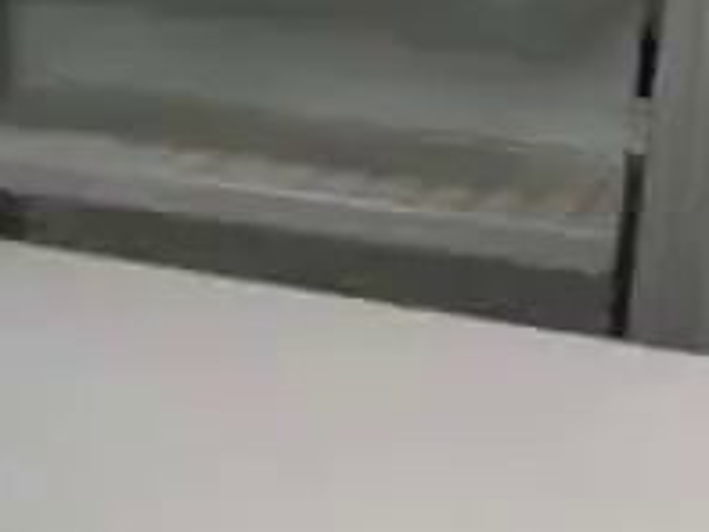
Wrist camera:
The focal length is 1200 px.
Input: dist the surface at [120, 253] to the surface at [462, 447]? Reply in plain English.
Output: Measured in 3D, the distance from the surface at [120, 253] to the surface at [462, 447] is 1266 mm.
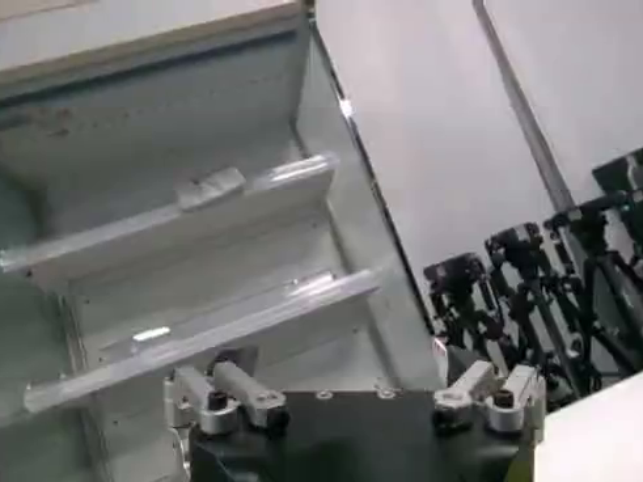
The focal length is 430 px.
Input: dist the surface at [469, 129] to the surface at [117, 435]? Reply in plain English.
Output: Measured in 3D, the distance from the surface at [469, 129] to the surface at [117, 435] is 1774 mm.
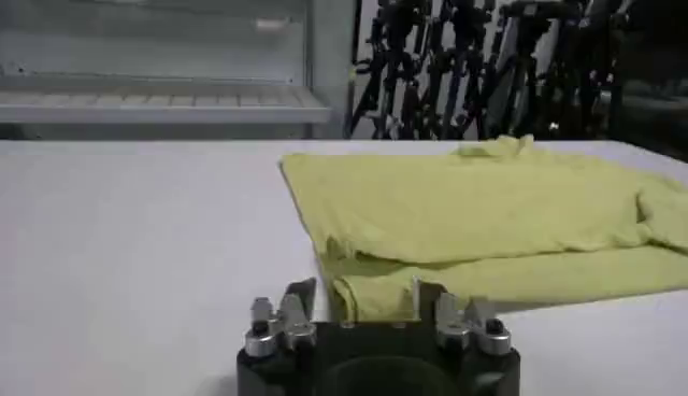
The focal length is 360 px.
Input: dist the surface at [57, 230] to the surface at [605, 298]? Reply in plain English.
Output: Measured in 3D, the distance from the surface at [57, 230] to the surface at [605, 298] is 428 mm.
